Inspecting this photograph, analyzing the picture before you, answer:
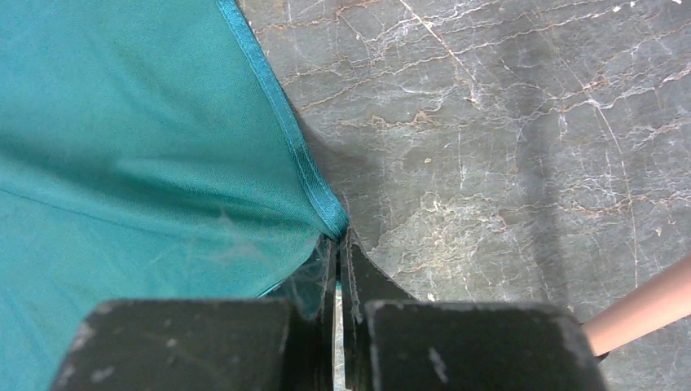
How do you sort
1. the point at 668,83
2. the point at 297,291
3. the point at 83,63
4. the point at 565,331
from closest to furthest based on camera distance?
the point at 565,331 < the point at 297,291 < the point at 668,83 < the point at 83,63

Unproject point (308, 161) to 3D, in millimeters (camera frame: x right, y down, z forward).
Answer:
(-19, -19, 191)

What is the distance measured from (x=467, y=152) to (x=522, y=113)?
0.033m

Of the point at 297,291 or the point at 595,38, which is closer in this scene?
the point at 297,291

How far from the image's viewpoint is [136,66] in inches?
7.93

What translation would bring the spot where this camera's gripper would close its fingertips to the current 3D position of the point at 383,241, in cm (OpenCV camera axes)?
(2.3, 0.7, 4.2)

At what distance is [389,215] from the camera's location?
190 mm

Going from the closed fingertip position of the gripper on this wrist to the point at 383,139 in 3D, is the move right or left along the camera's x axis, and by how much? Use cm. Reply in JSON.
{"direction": "right", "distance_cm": 2.3}

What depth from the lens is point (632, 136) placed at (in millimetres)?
174

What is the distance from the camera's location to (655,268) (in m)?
0.178

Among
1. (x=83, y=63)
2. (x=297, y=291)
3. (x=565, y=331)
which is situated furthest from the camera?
(x=83, y=63)

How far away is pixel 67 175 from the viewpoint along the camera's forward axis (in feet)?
0.711

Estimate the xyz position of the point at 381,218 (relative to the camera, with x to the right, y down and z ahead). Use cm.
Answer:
(2.0, 1.2, 19.0)

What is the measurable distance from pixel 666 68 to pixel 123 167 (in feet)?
0.970

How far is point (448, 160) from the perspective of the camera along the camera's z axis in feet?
0.603

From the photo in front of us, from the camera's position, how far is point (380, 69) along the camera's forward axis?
0.601 ft

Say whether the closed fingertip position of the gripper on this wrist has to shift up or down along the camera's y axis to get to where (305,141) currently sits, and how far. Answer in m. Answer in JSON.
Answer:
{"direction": "up", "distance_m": 0.047}

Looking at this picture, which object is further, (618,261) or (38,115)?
(38,115)

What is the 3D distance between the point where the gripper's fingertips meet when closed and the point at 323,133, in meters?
0.065

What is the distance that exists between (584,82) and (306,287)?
17.5cm

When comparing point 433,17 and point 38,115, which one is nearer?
point 433,17

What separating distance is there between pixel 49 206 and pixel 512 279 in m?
0.280

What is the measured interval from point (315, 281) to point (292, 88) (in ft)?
0.422

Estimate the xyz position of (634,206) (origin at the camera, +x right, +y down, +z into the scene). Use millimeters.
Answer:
(147, 5, 177)

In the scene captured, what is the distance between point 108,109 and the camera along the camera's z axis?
208mm

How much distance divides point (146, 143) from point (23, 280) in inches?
5.01

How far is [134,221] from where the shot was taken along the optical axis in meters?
0.213
